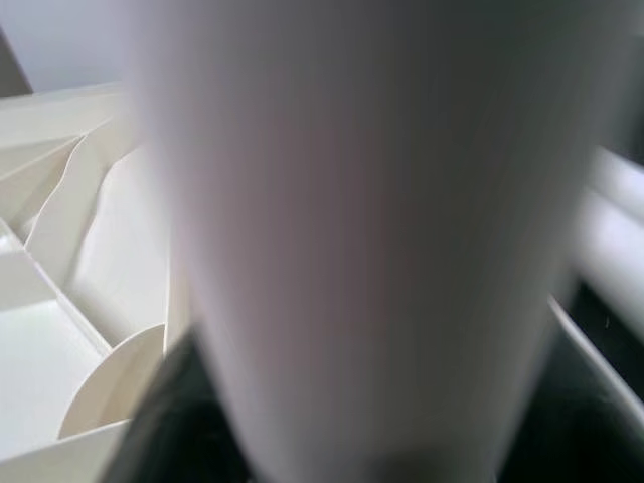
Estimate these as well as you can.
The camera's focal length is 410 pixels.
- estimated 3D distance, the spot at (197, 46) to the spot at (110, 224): 20.5cm
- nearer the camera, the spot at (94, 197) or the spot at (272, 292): the spot at (272, 292)
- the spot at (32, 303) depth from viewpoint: 18.5cm
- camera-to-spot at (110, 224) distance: 24.1cm
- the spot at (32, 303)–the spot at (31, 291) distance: 0.9cm
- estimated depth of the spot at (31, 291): 19.1cm
